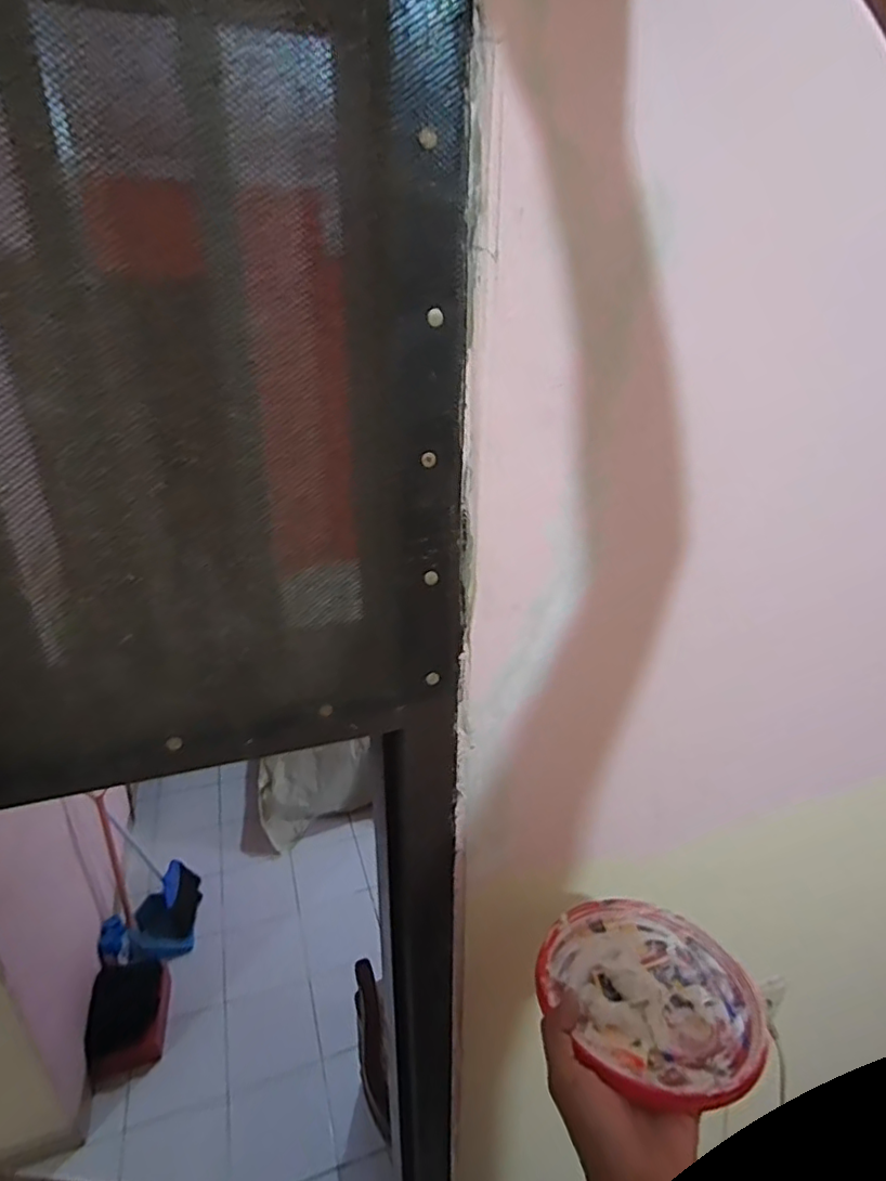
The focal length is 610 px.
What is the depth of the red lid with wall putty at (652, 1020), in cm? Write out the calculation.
Edge pixels: (537, 1003), (769, 1005)
Actual span ≈ 17.5 cm
Span in the image = sqrt((769 - 537)^2 + (1005 - 1003)^2) = 232 px
Depth = focal length * actual span / span in the image = 610 * 17.5 / 232 = 46.0 cm
